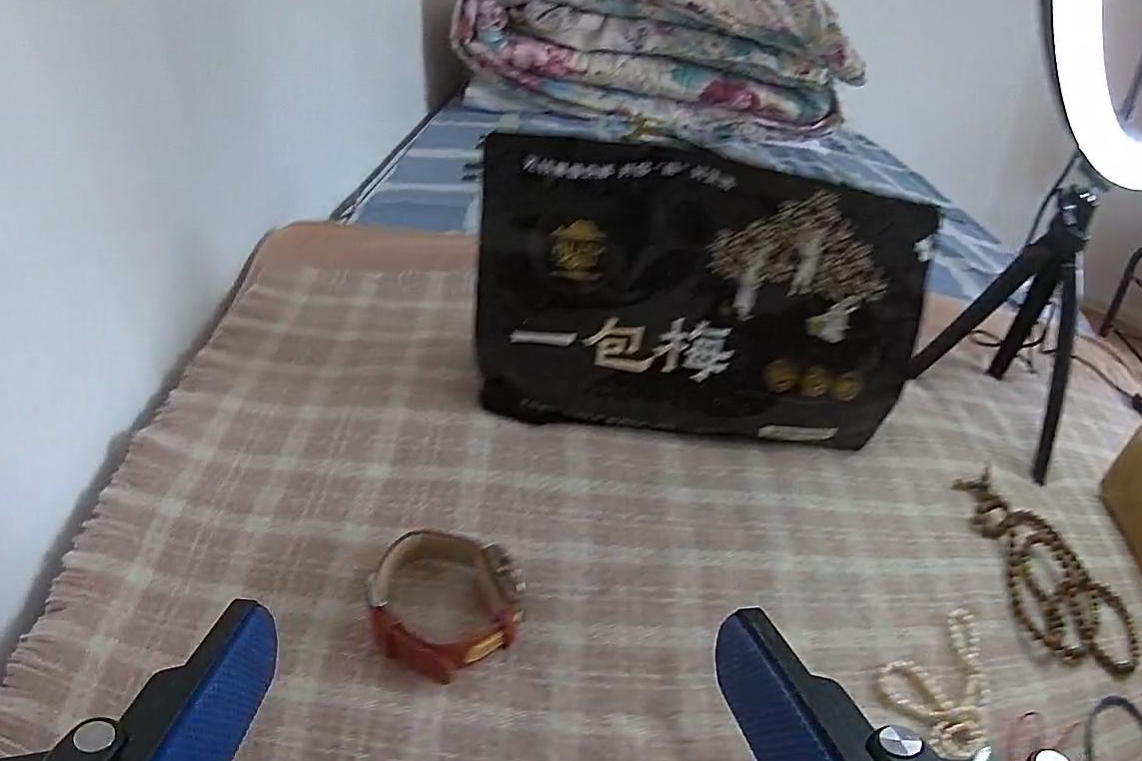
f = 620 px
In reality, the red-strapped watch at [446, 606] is 6.0 cm wide.
